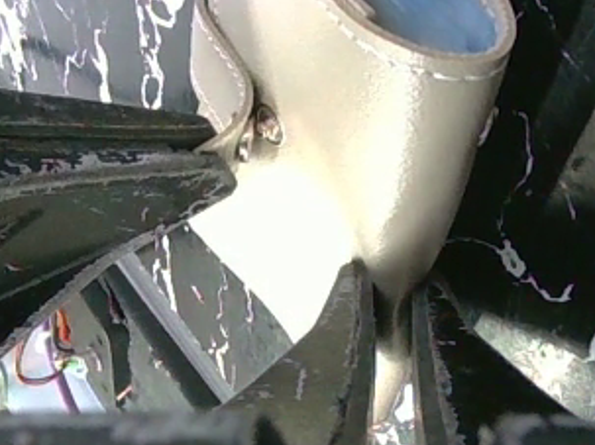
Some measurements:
Query: I need to know if the spot at (476, 414) is closer than 2 inches to the camera. Answer yes or no.
Result: no
Query: What's the length of the vector from the spot at (69, 304) to the spot at (118, 291)? Answer in inches.
Result: 2.1
Query: If I'm looking through this camera, how far away is the spot at (69, 304)? Answer in inches.
Result: 15.3
